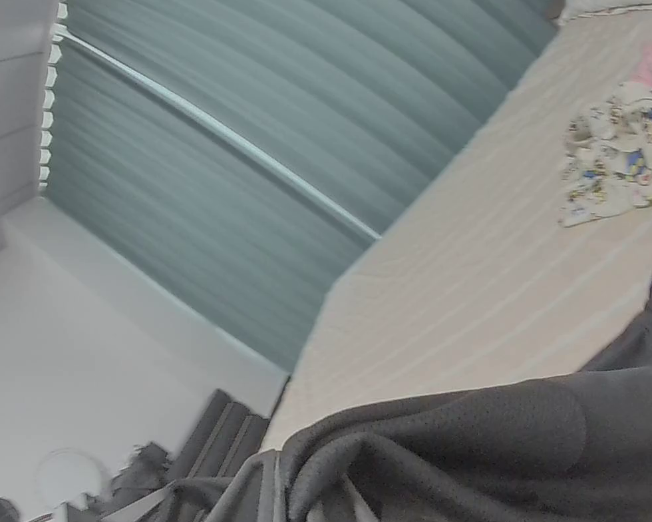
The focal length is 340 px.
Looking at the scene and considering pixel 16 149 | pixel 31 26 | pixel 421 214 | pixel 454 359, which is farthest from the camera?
pixel 16 149

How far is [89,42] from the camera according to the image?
1.718m

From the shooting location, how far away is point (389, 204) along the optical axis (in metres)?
1.925

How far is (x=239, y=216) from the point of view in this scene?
86.94 inches

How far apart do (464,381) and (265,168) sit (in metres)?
1.712

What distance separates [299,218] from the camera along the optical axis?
210.3 centimetres

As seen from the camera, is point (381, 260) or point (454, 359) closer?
point (454, 359)

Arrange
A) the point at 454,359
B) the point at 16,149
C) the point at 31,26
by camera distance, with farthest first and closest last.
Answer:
1. the point at 16,149
2. the point at 31,26
3. the point at 454,359

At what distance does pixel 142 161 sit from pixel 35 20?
49.43 inches

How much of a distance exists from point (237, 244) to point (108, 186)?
3.821ft

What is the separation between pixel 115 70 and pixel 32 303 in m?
1.995

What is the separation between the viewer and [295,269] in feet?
7.645

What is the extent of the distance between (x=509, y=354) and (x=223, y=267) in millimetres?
2261

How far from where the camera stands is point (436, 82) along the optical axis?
152.5 cm

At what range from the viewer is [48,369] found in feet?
6.712

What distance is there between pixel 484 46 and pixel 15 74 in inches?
111.64

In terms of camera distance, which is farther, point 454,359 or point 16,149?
point 16,149

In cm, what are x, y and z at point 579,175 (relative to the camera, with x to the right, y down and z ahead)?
(44.8, -15.0, 53.3)

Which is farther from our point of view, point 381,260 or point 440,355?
point 381,260

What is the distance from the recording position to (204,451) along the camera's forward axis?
216.3 cm

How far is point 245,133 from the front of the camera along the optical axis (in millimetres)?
1888

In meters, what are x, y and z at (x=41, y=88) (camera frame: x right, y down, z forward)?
(-2.094, -1.347, 1.913)

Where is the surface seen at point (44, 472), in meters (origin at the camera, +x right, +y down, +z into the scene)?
(-1.884, 1.448, 1.626)
